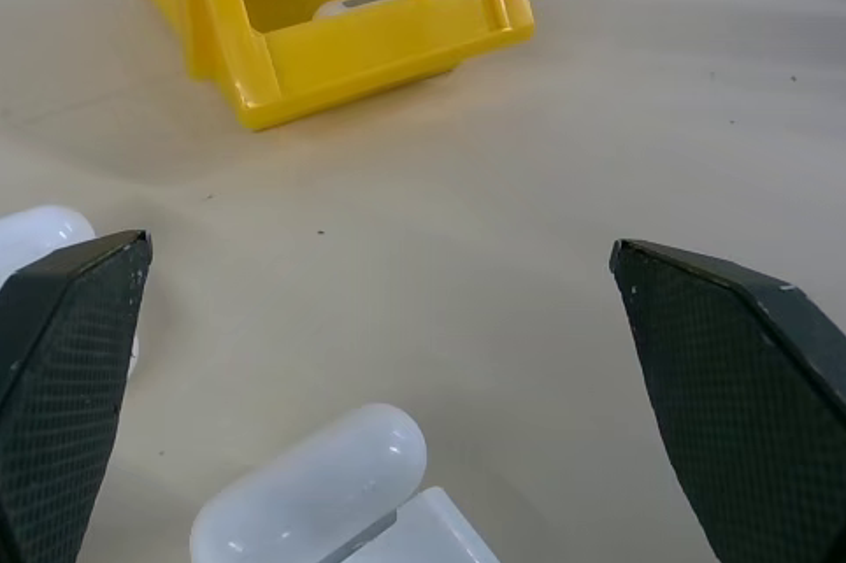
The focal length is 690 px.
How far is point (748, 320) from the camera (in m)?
0.070
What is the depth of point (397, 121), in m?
0.258
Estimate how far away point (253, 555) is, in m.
0.129
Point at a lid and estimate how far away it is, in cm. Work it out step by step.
Location: (292, 511)
Edges: (280, 456), (338, 550)
Size in pixels = sqrt((338 - 280)**2 + (550 - 456)**2) = 110 px
True size ~ 2.2 cm
Distance from the camera = focal length * true size / size in pixels = 690 * 2.2 / 110 = 13.8 cm
